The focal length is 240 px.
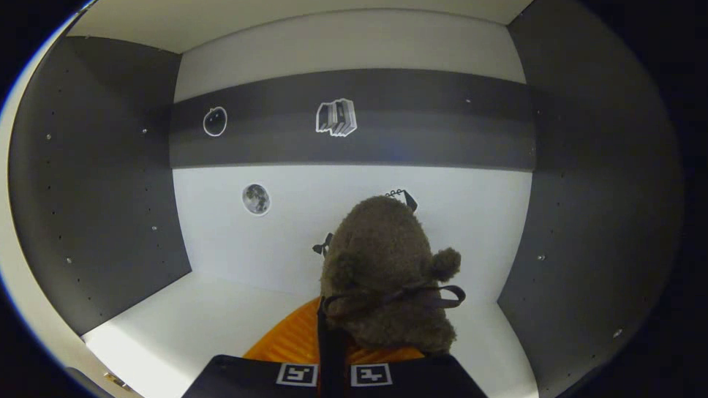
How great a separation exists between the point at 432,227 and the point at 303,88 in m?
0.24

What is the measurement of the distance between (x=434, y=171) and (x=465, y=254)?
0.12 meters

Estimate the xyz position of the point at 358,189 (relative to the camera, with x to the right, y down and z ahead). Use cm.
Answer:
(0.5, -1.1, 25.8)

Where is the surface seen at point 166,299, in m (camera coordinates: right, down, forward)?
(-0.266, 0.166, 0.225)

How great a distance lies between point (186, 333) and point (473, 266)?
1.185 feet

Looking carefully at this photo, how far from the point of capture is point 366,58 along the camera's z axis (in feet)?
0.74

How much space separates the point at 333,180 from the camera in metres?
0.26

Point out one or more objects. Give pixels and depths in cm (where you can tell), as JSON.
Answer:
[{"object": "brown fuzzy shoe", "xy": [387, 277]}, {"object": "shelf", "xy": [215, 314], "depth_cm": 22.5}]

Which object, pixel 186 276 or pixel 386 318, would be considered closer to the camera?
pixel 386 318

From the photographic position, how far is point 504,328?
0.653ft

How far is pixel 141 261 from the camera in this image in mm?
215

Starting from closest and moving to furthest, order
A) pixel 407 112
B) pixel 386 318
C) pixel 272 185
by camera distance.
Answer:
pixel 386 318 < pixel 407 112 < pixel 272 185

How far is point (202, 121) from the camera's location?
0.866 feet

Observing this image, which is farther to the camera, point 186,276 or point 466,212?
point 186,276

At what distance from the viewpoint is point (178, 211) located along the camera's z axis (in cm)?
30.0

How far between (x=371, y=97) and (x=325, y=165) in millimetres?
101

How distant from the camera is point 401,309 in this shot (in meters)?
0.10

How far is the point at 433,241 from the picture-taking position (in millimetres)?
258
